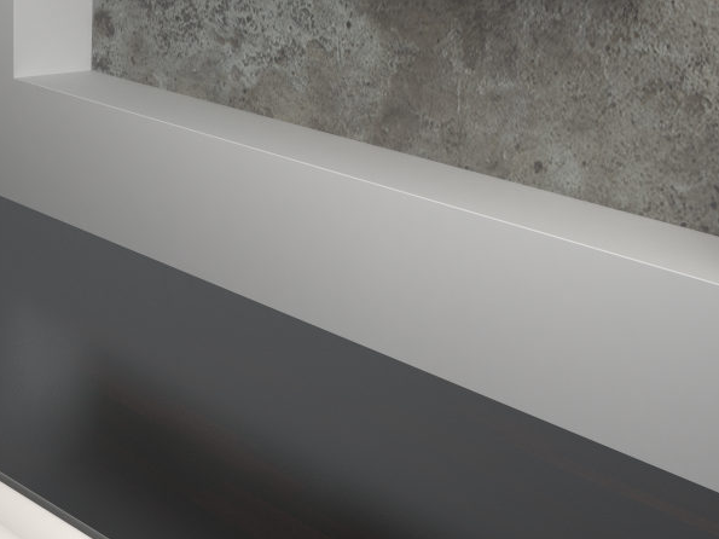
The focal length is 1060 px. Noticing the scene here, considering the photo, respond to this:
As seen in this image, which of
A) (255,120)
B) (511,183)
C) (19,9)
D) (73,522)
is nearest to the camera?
(73,522)

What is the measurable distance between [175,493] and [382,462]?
1.26 ft

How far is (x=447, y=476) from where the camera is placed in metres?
1.99

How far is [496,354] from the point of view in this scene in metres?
2.25

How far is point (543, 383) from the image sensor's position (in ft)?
7.20

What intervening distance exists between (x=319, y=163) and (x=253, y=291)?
40cm

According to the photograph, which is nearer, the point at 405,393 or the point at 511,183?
the point at 405,393

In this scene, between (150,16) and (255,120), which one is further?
(150,16)

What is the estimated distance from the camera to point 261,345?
2451 mm

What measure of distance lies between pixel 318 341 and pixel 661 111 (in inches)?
36.4

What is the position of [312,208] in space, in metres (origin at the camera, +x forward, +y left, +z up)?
(2.50, 0.11, 0.14)

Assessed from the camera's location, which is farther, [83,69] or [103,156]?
[83,69]

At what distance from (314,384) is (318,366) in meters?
0.09

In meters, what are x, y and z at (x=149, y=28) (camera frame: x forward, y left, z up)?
(3.15, 0.63, 0.72)

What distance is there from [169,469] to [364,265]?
70 centimetres

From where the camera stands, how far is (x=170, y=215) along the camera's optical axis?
2.83 metres

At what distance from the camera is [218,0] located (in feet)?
9.63

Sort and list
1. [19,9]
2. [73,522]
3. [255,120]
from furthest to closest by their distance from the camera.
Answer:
[19,9] → [255,120] → [73,522]

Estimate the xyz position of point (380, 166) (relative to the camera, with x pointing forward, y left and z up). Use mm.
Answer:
(2504, -49, 244)

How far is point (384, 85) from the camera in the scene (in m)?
2.63

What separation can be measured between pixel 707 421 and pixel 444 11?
1.10 meters

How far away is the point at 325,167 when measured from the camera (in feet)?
8.06

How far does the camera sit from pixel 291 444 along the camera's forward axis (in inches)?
80.8
